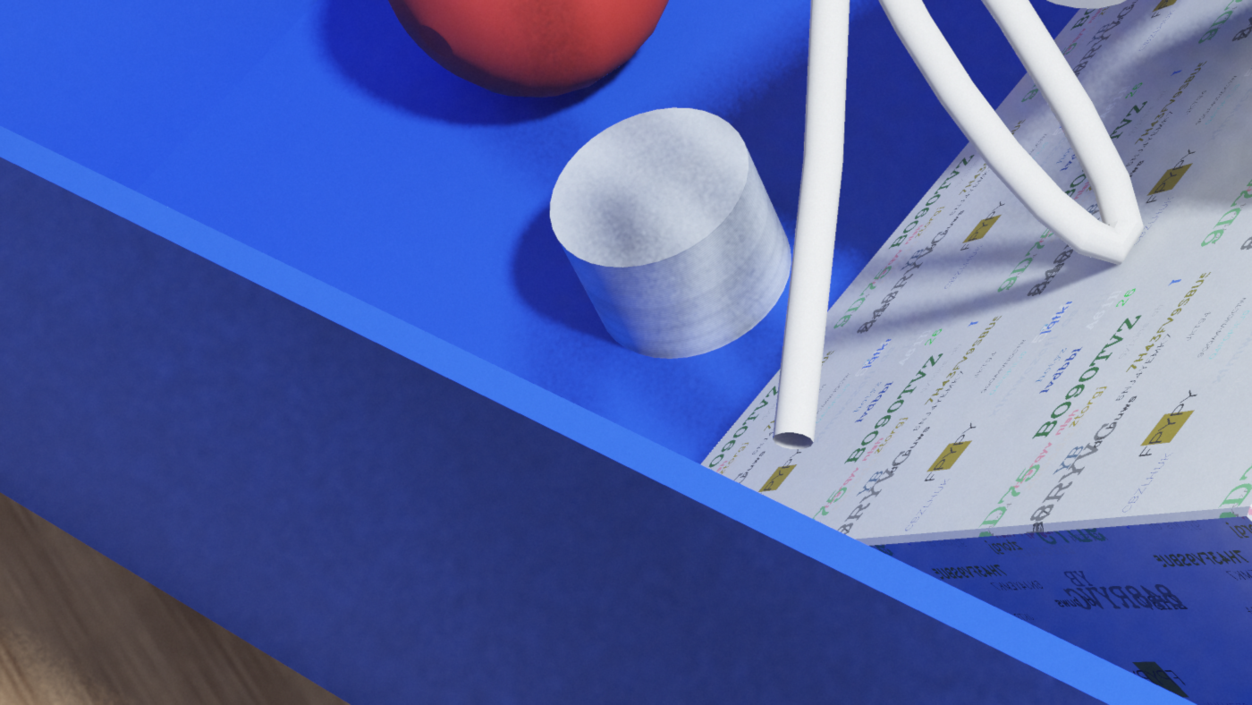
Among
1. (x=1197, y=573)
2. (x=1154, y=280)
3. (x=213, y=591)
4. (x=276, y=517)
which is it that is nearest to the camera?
(x=1197, y=573)

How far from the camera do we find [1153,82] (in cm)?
51.3

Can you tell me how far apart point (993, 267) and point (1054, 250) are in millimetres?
19

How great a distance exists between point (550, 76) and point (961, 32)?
0.088m

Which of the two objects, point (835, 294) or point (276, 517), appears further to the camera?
point (835, 294)

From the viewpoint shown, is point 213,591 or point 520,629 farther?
point 213,591

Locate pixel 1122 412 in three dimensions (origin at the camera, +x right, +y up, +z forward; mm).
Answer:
(67, -8, 413)

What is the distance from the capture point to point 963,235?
52.8cm

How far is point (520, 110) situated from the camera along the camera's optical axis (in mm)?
683

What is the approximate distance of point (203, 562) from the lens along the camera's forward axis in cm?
58.5

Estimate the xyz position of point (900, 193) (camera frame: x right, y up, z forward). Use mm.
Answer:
(56, 32, 628)

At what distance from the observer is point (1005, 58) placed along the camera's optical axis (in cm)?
64.2

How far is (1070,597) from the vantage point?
16.36 inches

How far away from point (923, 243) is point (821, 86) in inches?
3.48

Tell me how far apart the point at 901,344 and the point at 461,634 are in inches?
3.41

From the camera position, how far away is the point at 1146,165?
48.4cm

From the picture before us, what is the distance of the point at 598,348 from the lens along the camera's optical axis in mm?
629
